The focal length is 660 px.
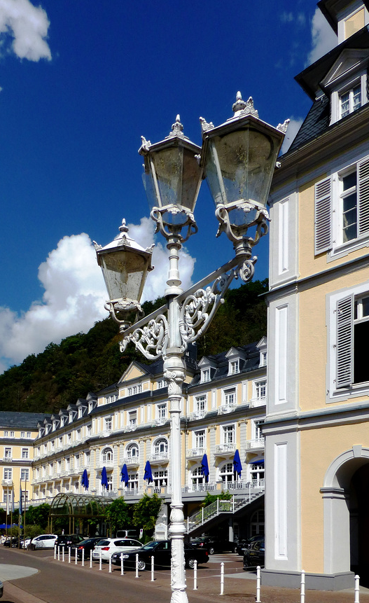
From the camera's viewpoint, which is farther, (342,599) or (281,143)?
(342,599)

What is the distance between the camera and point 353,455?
16.7 m

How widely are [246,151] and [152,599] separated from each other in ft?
44.0

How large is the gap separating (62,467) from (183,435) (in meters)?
32.3

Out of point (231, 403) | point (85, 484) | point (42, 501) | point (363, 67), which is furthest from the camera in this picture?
point (42, 501)

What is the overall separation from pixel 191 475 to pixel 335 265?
3476 centimetres

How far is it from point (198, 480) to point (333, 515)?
33.3 meters

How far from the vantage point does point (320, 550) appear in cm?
1710

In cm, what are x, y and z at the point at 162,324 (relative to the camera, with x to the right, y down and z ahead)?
(-29, 31, 876)

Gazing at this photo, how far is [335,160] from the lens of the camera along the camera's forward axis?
19.0 meters

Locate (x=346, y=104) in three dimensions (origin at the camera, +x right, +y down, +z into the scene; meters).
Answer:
(4.80, -5.84, 19.42)

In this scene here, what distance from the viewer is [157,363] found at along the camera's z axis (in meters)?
61.7

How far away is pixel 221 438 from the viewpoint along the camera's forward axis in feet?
156

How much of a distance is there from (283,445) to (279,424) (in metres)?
0.57

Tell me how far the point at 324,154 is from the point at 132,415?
43478mm

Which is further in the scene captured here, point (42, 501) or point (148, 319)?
point (42, 501)

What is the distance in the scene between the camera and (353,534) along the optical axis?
19492 millimetres

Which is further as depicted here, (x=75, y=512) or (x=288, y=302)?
(x=75, y=512)

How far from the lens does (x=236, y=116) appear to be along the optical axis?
7.42 metres

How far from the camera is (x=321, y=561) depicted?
17023 millimetres

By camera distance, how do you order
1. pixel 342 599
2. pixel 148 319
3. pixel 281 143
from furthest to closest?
pixel 342 599
pixel 148 319
pixel 281 143

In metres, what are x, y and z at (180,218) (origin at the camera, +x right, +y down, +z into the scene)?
(-0.05, -1.06, 8.44)

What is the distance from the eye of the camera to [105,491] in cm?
5825
